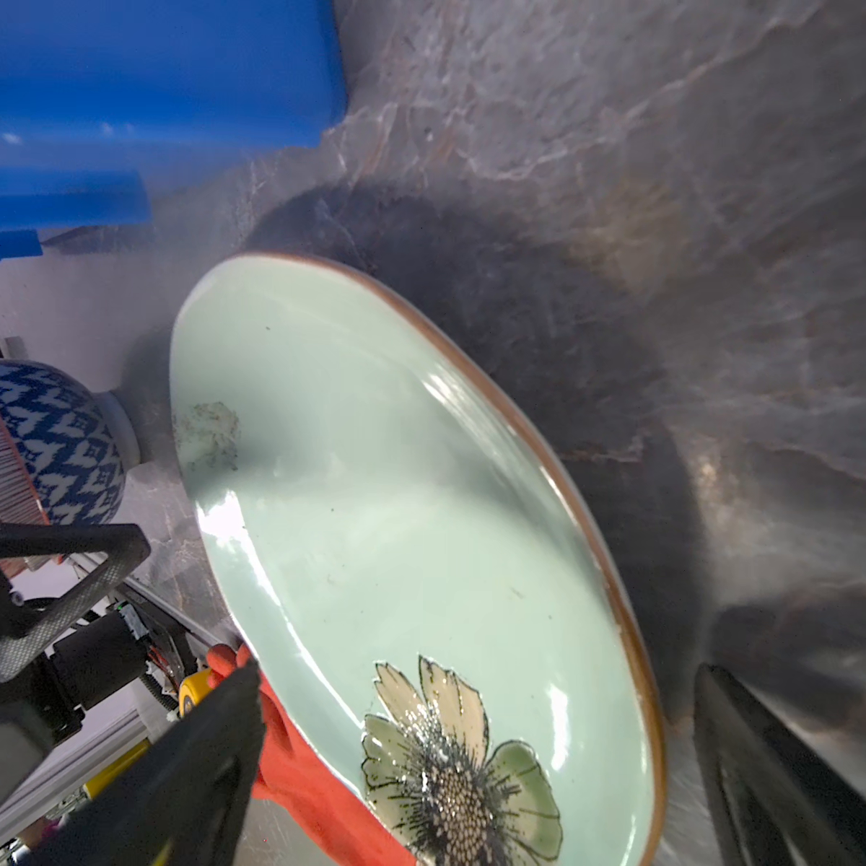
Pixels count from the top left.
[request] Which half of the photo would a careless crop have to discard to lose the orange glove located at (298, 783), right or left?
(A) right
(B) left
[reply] (B)
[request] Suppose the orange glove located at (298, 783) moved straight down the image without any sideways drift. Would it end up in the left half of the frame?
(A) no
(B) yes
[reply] (B)
